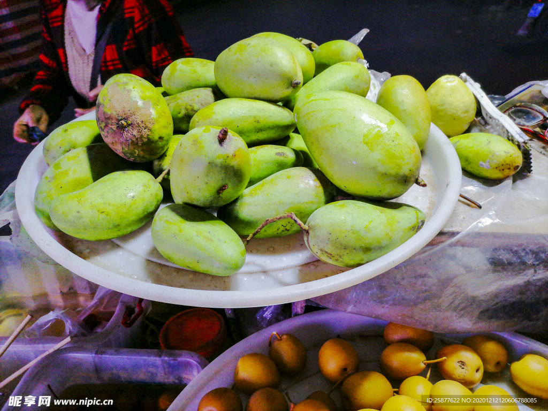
End to end, the green mango located at (359, 144) spans about 13.2 centimetres.
In this photo, of the white plastic tray located at (261, 260) and the red plastic container located at (195, 332), the one closer to the camera is the white plastic tray.
The ripe mango with brown spot located at (134, 118) is roughly 7.3 centimetres across.
The distance from the camera to the green mango located at (359, 144) is 36.7 centimetres.
Width-wise, the green mango located at (359, 144) comes in at 8.4 centimetres.
The estimated length of the white plastic tray located at (261, 260) is 37.8 centimetres.
